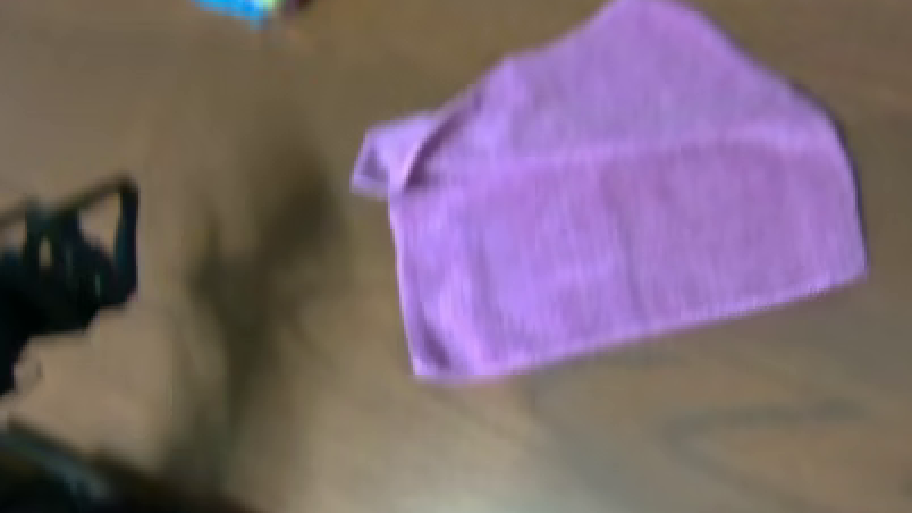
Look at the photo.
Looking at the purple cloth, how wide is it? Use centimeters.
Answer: The span of the purple cloth from edge to edge is 29.7 cm.
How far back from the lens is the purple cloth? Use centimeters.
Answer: The depth of the purple cloth is 48.6 cm.
